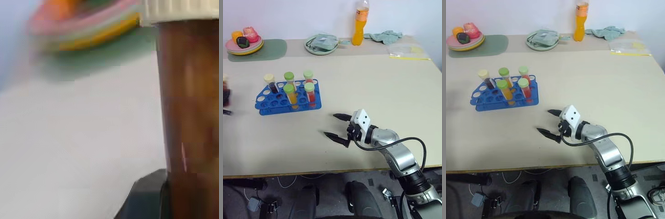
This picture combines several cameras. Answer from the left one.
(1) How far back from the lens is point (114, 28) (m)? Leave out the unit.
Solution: 0.462
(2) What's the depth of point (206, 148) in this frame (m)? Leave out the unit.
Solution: 0.070
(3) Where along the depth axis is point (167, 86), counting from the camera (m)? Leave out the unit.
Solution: 0.074
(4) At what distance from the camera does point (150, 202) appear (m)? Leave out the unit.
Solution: 0.073
